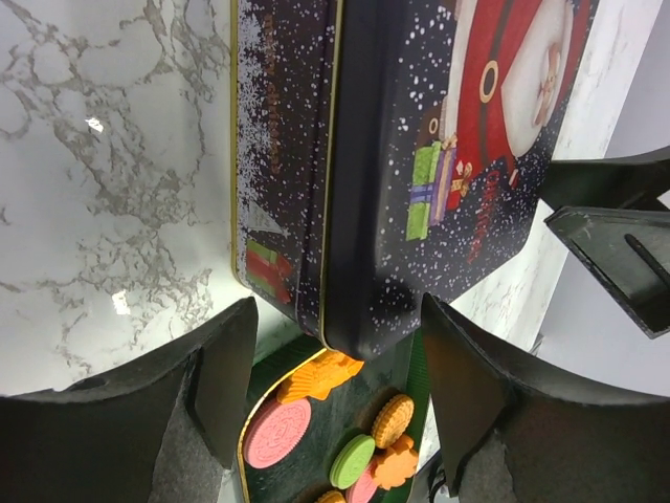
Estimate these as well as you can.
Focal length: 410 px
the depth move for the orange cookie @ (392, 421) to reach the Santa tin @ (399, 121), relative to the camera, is closer
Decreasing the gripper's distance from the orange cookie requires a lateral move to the right.
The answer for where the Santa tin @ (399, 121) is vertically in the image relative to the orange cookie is up.
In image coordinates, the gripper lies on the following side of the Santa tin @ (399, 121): left.
